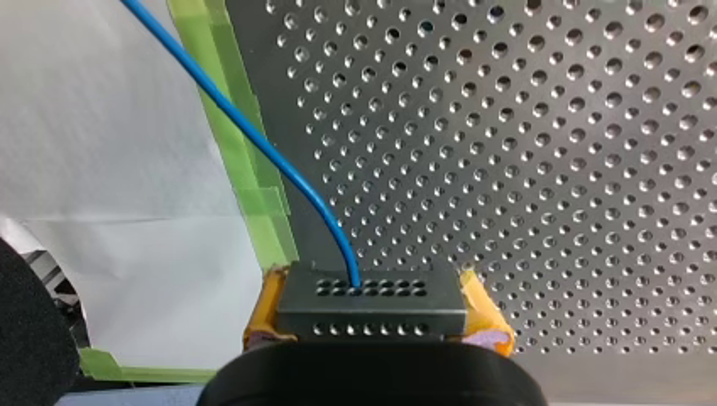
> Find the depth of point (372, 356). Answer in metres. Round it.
~0.08 metres.
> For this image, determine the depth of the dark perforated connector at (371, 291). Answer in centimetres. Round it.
~12 centimetres.
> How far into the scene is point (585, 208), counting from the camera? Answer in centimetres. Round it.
~34 centimetres.
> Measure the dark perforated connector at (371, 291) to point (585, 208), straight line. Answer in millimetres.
~272 millimetres.
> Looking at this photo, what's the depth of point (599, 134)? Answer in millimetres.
~312 millimetres.
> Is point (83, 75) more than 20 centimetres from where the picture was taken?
Yep.
